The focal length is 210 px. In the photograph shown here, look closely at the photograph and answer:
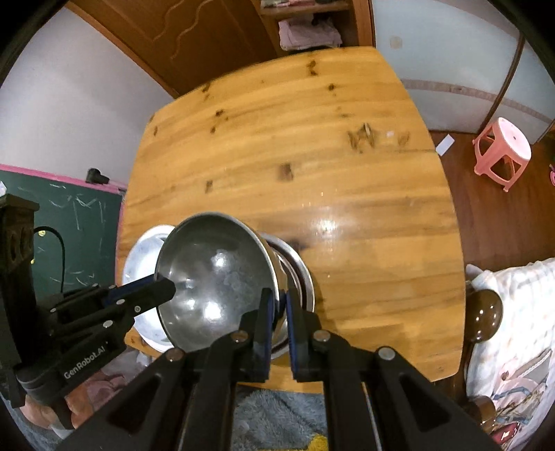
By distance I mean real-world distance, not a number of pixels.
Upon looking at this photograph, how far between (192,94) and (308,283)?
56.4cm

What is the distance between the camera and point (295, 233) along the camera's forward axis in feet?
0.92

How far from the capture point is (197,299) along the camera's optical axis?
15.7 cm

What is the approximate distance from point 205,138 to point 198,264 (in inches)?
12.74

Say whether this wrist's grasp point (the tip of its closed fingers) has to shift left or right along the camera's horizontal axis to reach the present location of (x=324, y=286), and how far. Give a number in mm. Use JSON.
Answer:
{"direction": "right", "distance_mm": 56}

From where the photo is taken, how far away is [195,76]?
1104mm

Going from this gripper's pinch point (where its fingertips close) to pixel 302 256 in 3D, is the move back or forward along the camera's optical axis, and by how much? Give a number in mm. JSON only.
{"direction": "forward", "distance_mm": 142}

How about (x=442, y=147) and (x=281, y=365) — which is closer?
(x=281, y=365)

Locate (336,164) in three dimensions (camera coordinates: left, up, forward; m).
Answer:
(-0.083, 0.105, 0.280)

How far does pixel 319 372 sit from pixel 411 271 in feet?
0.71

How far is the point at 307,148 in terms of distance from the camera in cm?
29.9

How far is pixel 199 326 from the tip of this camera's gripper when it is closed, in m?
0.07

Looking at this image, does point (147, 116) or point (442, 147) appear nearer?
point (442, 147)

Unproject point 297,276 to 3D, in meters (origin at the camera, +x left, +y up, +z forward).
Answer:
(-0.020, -0.038, 0.213)

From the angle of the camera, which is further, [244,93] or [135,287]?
[244,93]

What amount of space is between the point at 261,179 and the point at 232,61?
1.34m

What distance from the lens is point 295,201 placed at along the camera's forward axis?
0.29 m

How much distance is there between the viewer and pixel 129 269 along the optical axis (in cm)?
33.7

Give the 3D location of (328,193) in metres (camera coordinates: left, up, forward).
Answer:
(-0.067, 0.062, 0.276)

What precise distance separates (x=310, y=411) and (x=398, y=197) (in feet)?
1.04

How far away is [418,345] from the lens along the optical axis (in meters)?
0.20

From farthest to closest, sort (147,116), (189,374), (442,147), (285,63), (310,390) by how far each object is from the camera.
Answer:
(147,116)
(442,147)
(285,63)
(310,390)
(189,374)

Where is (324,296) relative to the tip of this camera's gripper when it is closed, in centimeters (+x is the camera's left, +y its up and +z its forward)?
(-5.6, -3.4, 12.3)

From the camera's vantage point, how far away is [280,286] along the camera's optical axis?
0.12 meters

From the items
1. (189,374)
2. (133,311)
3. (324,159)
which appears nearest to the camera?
(189,374)

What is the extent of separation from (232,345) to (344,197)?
24.2cm

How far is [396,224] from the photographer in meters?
0.24
